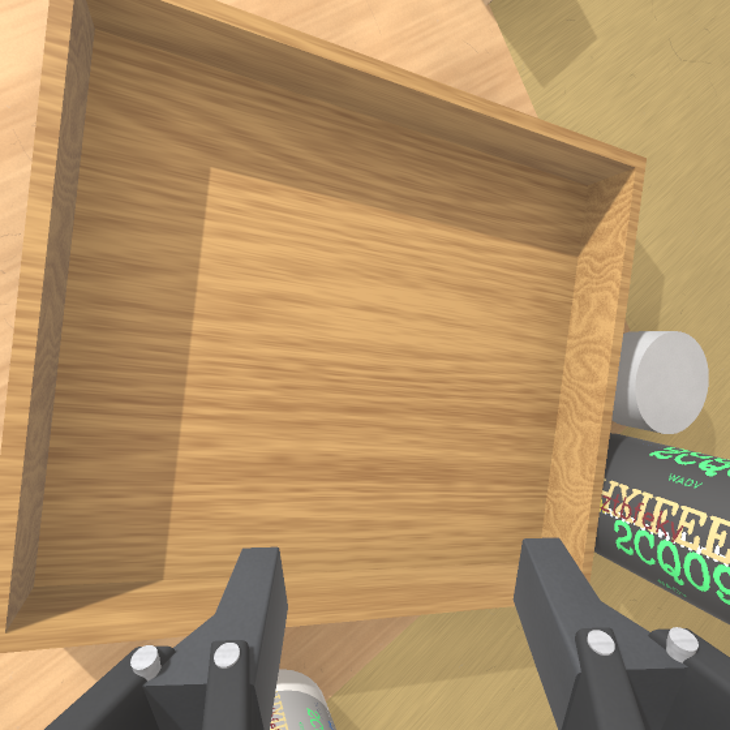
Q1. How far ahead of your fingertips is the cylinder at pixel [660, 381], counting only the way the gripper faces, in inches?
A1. 6.3 in ahead.

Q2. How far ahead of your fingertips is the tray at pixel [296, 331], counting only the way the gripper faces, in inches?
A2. 5.0 in ahead.

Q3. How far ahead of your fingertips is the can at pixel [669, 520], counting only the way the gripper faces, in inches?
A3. 3.2 in ahead.

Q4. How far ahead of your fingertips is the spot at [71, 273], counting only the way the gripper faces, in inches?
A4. 4.2 in ahead.

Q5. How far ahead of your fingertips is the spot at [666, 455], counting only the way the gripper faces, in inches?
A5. 4.6 in ahead.

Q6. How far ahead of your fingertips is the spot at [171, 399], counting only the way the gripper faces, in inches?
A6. 3.9 in ahead.

